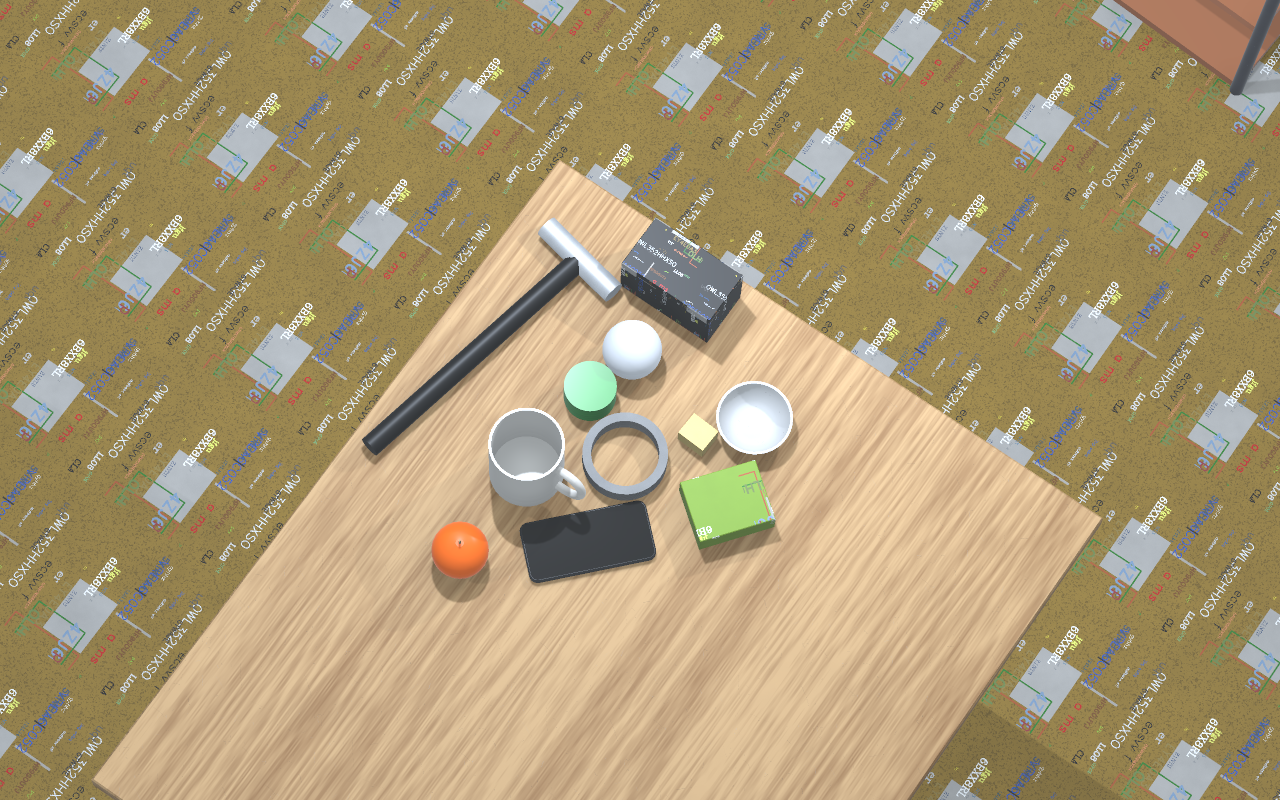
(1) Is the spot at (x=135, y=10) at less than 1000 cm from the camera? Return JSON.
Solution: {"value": true}
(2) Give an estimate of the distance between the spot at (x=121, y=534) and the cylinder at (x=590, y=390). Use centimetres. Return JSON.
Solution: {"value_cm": 95}
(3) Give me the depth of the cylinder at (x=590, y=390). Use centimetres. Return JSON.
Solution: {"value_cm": 480}
